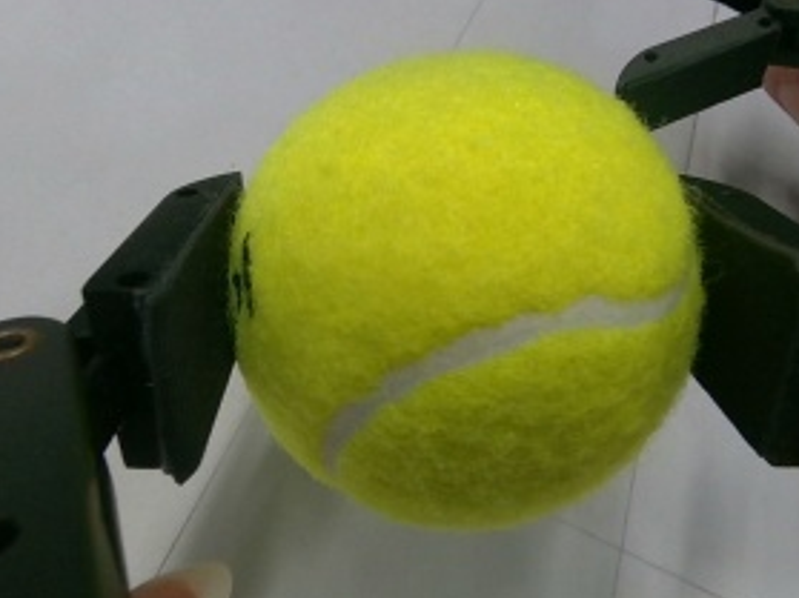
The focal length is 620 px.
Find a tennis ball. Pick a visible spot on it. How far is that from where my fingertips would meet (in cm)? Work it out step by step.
Where the fingertips would meet: at (439, 245), depth ~ 10.8 cm
Tennis ball: at (468, 293), depth ~ 5.7 cm
Ahead = object depth - fingertip depth = 5.7 - 10.8 = -5.1 cm
Right of the fingertips ~ 0.0 cm
Down from the fingertips ~ 0.7 cm
Straight-line distance = sqrt(ahead**2 + right**2 + down**2) = sqrt((-5.1)**2 + 0.0**2 + 0.7**2) = 5.1 cm
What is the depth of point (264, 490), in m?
0.13
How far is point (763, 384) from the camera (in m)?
0.08
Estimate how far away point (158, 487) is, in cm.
12.5
